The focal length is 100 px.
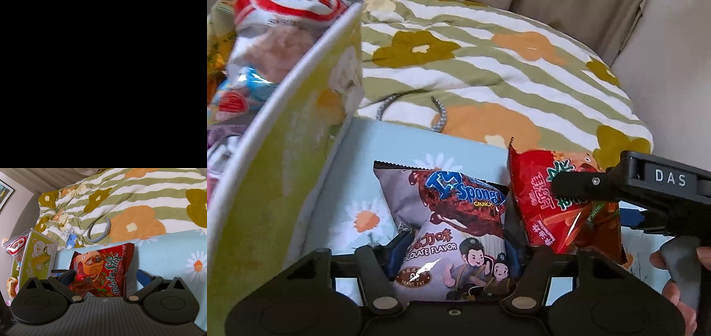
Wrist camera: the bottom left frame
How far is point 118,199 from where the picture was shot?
1.605ft

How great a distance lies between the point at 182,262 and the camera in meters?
0.119

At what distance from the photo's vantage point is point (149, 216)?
0.376 metres

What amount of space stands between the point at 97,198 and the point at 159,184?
434 millimetres

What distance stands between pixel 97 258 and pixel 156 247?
10.5 centimetres

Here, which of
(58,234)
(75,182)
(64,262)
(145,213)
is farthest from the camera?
(75,182)

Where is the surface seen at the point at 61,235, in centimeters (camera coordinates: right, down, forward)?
(-32.1, -9.3, 66.6)

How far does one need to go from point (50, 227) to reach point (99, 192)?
519mm

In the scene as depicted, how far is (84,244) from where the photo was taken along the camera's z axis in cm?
53.5

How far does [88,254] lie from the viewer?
0.132 metres

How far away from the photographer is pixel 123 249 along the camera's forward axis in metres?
0.135

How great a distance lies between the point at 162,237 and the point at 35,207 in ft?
5.426

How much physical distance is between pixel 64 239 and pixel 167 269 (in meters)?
0.615

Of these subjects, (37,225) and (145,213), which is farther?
(37,225)

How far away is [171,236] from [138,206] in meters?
0.336

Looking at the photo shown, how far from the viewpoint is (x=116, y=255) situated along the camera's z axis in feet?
0.430

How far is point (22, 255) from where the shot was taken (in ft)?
0.669

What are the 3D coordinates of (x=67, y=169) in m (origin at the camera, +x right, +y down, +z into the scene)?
(-0.484, -1.034, 0.873)

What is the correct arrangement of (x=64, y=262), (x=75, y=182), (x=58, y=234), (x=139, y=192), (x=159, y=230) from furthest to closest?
1. (x=75, y=182)
2. (x=58, y=234)
3. (x=139, y=192)
4. (x=159, y=230)
5. (x=64, y=262)

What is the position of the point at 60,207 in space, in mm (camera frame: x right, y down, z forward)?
(-500, -463, 949)

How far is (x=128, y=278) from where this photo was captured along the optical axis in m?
0.162

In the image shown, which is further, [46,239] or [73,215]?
[73,215]

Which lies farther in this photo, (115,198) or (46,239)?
(115,198)
